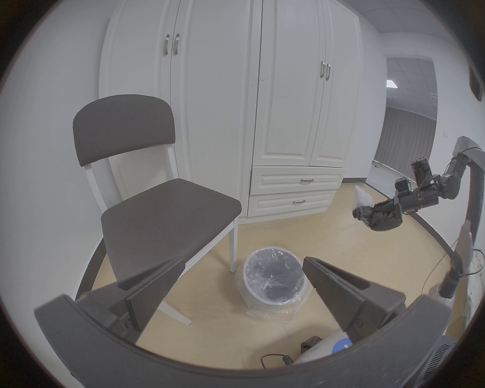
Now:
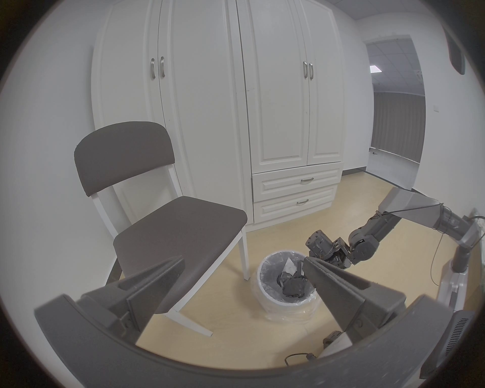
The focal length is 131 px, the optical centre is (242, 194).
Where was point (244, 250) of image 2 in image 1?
[233, 242]
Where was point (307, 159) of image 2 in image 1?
[310, 159]
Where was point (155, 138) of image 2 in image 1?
[158, 115]
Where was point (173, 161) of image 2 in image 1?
[173, 141]
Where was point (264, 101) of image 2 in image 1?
[276, 93]
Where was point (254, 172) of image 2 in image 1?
[255, 164]
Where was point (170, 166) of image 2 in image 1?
[170, 145]
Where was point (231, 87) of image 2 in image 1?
[244, 74]
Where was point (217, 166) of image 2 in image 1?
[218, 152]
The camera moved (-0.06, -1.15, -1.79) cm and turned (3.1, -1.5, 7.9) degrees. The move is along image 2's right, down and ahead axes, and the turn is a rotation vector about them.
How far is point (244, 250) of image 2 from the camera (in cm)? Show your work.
In image 1: (233, 242)
Lens distortion: small
Without the rotation = (233, 242) rotated by (-3.1, 1.5, -7.9) degrees = (244, 251)
Shift in y = 251 − 250 = 1 px, too small to triangulate
Depth by eye ≈ 49.8 cm
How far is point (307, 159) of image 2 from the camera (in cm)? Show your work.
In image 1: (310, 159)
Lens distortion: too large to triangulate
Depth by eye ≈ 79.9 cm
